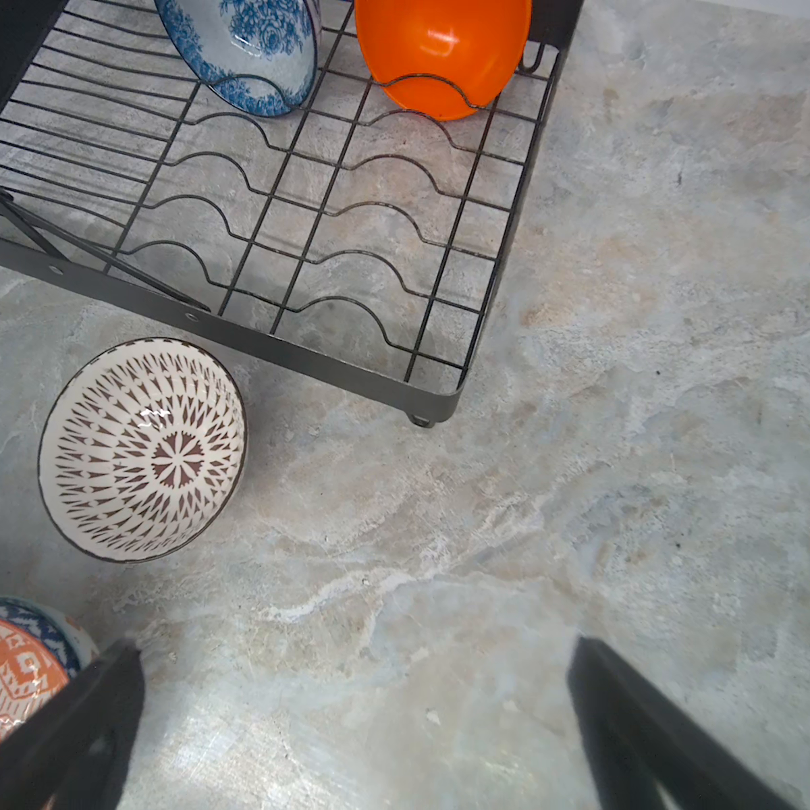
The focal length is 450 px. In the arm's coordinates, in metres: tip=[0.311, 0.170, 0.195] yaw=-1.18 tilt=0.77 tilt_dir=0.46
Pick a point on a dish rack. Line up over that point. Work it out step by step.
Dish rack: at (308, 234)
Where the gripper would land: (377, 593)
Offset right in the image ≈ -0.044 m
Offset up in the image ≈ 0.225 m
Image right, in the arm's axes = (cos(yaw), sin(yaw)) = (cos(-1.18), sin(-1.18)) = (0.381, -0.925)
Image up, in the arm's axes = (-sin(yaw), cos(yaw)) = (0.925, 0.381)
Move = offset right × image right + offset up × image up = -0.044 × (0.381, -0.925) + 0.225 × (0.925, 0.381) = (0.191, 0.126) m
Target = tip + move = (0.311, 0.170) + (0.191, 0.126) = (0.502, 0.296) m
Length of the move = √(0.191² + 0.126²) = 0.229 m
Lined up to begin with (within 0.02 m)? 0.229 ≥ 0.02, so no
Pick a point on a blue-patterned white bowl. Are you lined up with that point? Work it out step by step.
Blue-patterned white bowl: at (232, 38)
Where the gripper would land: (377, 593)
Offset right in the image ≈ -0.098 m
Offset up in the image ≈ 0.366 m
Image right, in the arm's axes = (cos(yaw), sin(yaw)) = (cos(-1.18), sin(-1.18)) = (0.381, -0.925)
Image up, in the arm's axes = (-sin(yaw), cos(yaw)) = (0.925, 0.381)
Move = offset right × image right + offset up × image up = -0.098 × (0.381, -0.925) + 0.366 × (0.925, 0.381) = (0.301, 0.230) m
Target = tip + move = (0.311, 0.170) + (0.301, 0.230) = (0.612, 0.400) m
Length of the move = √(0.301² + 0.230²) = 0.379 m
Lined up (within 0.02 m)? 0.379 ≥ 0.02, so no
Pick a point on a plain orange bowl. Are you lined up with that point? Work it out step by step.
Plain orange bowl: at (462, 40)
Where the gripper would land: (377, 593)
Offset right in the image ≈ 0.065 m
Offset up in the image ≈ 0.326 m
Image right, in the arm's axes = (cos(yaw), sin(yaw)) = (cos(-1.18), sin(-1.18)) = (0.381, -0.925)
Image up, in the arm's axes = (-sin(yaw), cos(yaw)) = (0.925, 0.381)
Move = offset right × image right + offset up × image up = 0.065 × (0.381, -0.925) + 0.326 × (0.925, 0.381) = (0.326, 0.064) m
Target = tip + move = (0.311, 0.170) + (0.326, 0.064) = (0.637, 0.234) m
Length of the move = √(0.326² + 0.064²) = 0.332 m
Lined up (within 0.02 m)? 0.332 ≥ 0.02, so no
